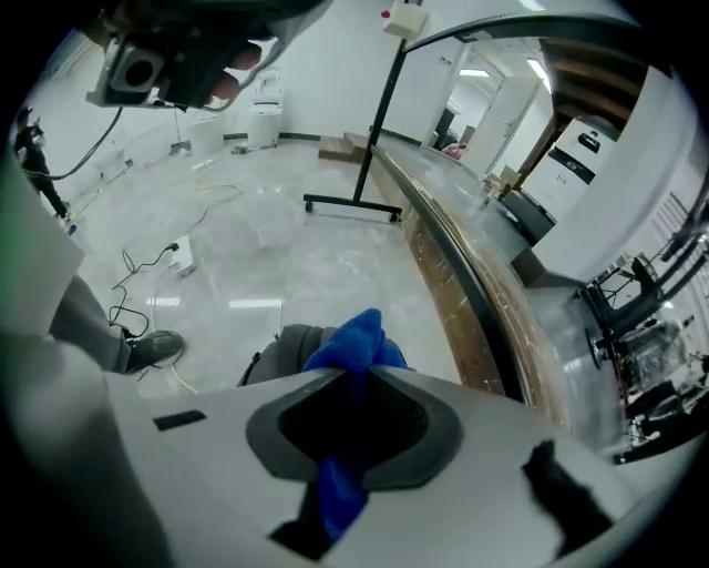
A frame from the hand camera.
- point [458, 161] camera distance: 255.8cm.
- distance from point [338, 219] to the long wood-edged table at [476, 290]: 81.5cm.
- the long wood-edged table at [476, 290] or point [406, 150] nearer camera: The long wood-edged table at [476, 290].
